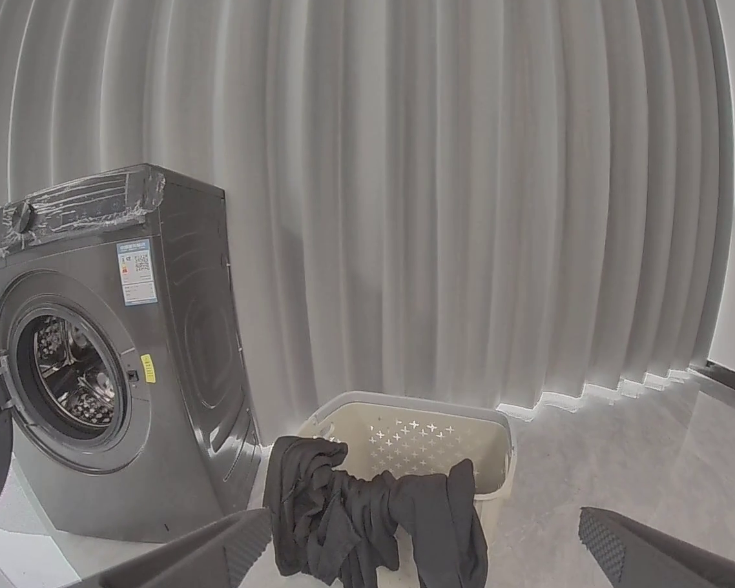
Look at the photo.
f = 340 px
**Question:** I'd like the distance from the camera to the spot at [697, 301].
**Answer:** 47.4 inches.

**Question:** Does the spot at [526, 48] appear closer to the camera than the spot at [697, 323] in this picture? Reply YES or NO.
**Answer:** YES.

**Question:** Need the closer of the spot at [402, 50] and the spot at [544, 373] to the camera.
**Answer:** The spot at [402, 50].

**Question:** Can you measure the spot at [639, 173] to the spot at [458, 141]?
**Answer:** 30.6 inches.

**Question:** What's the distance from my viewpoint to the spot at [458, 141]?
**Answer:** 38.7 inches.

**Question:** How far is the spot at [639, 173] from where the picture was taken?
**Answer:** 40.9 inches.

